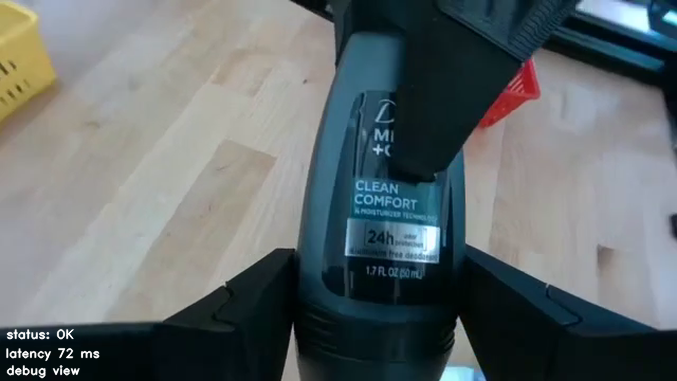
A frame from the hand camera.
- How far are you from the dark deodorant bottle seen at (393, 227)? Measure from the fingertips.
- 2.9 centimetres
